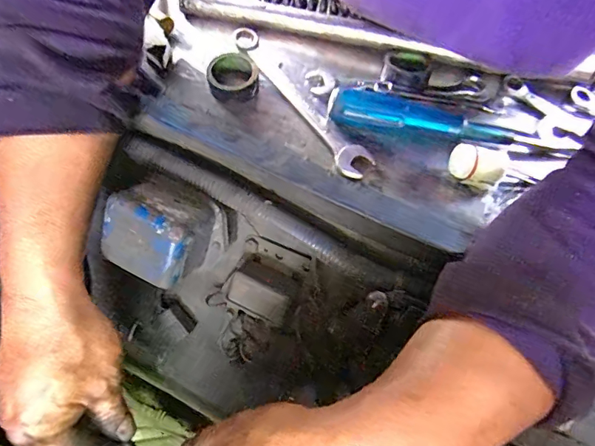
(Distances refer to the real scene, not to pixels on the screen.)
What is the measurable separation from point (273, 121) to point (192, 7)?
0.461 feet

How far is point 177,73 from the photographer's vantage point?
36.8cm

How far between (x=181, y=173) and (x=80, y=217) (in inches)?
3.00

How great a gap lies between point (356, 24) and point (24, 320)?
334 mm

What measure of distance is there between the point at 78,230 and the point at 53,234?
0.016 m

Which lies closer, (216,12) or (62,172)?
(62,172)

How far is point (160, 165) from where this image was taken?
33.1 cm

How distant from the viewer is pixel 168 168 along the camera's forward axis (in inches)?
13.02

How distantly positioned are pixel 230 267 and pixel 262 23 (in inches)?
8.66

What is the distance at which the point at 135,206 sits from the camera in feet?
0.965

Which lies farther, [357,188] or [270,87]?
[270,87]

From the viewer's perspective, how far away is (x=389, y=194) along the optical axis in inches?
12.71

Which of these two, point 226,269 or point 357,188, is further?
point 226,269

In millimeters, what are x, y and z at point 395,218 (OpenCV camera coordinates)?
(68, -3, 311)

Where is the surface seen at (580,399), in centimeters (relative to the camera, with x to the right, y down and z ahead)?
(13.5, 8.4, 21.1)

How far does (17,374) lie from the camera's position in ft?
0.897

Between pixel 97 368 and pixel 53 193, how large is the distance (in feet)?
0.379

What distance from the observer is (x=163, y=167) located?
13.02 inches

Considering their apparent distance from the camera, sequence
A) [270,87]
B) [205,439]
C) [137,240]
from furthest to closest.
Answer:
1. [270,87]
2. [137,240]
3. [205,439]

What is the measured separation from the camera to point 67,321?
279 mm

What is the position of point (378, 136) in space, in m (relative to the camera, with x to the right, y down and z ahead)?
(0.064, -0.068, 0.350)

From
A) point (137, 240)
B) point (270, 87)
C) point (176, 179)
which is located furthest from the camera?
point (270, 87)

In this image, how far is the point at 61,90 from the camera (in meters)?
0.272
